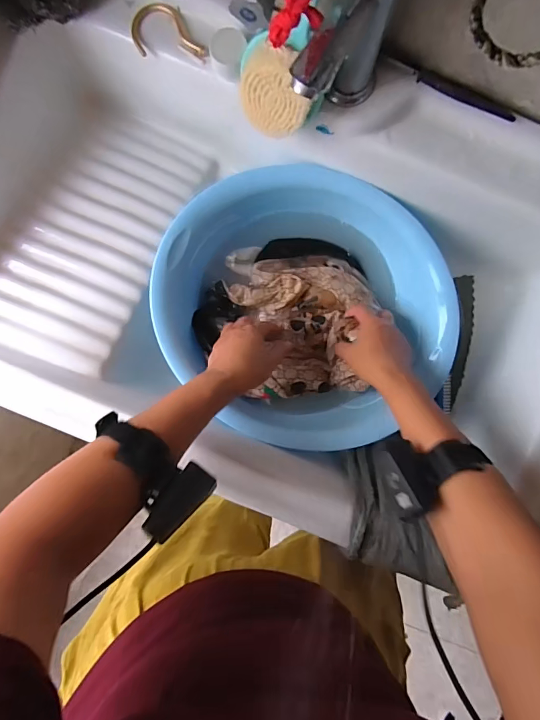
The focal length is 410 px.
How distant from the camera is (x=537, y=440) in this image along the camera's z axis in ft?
1.53

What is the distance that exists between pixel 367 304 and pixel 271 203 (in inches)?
7.61

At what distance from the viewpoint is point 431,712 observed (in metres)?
0.81

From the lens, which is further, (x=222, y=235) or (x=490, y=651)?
(x=222, y=235)

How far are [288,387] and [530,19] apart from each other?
0.45 meters

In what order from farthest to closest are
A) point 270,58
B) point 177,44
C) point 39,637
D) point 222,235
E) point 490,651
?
point 222,235 → point 177,44 → point 270,58 → point 490,651 → point 39,637

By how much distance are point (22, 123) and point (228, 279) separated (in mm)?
306

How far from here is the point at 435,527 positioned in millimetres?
378

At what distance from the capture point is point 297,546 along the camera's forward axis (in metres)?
0.49

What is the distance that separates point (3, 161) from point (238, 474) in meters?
0.46

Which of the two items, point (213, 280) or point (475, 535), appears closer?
point (475, 535)

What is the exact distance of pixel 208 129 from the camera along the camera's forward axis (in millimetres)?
569

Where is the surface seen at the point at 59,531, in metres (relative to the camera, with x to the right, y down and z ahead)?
(-0.152, 0.124, 0.296)

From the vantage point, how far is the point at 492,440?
52.1 cm

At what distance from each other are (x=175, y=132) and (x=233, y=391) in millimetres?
393

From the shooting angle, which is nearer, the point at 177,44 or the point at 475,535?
the point at 475,535

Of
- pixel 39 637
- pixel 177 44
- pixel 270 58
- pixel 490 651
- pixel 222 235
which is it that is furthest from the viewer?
pixel 222 235

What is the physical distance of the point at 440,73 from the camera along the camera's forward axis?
41.8 centimetres

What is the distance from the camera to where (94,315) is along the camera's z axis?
0.53m

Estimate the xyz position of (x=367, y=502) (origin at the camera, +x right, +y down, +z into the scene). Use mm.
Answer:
(115, 167, 481)

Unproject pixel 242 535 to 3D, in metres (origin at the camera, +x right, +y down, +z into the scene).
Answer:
(-0.044, 0.279, 0.648)

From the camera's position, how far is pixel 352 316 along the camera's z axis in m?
0.56

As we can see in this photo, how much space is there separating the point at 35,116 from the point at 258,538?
0.67 meters
